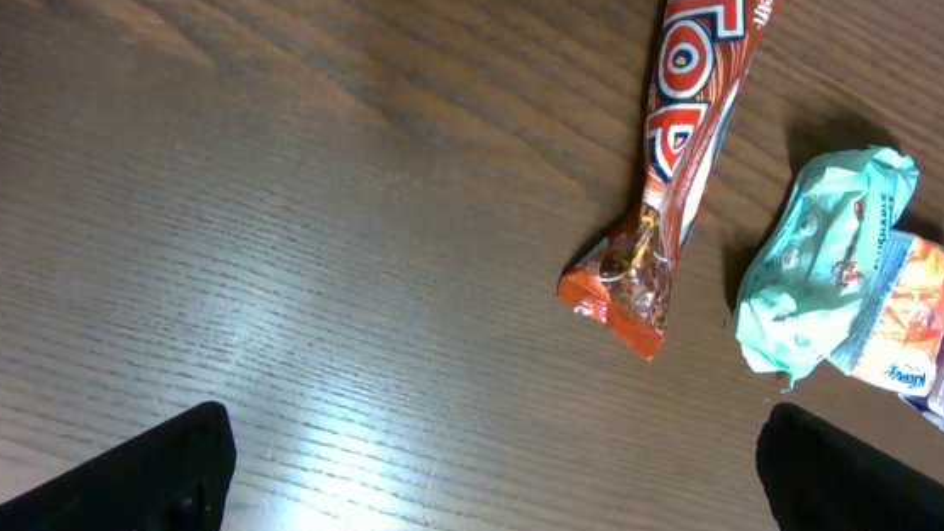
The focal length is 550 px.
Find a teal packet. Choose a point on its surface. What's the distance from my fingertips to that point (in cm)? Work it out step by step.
Where the fingertips would meet: at (490, 434), depth ≈ 9.5 cm
Teal packet: at (809, 279), depth ≈ 24.1 cm
Forward = object depth − fingertip depth = 24.1 − 9.5 = 14.6 cm
Right of the fingertips ≈ 13.9 cm
Down from the fingertips ≈ -1.6 cm
Total distance = √(forward² + right² + down²) = √(14.6² + 13.9² + (-1.6)²) = 20.2 cm
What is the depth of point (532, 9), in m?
0.231
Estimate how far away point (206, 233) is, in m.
0.227
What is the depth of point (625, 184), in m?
0.254
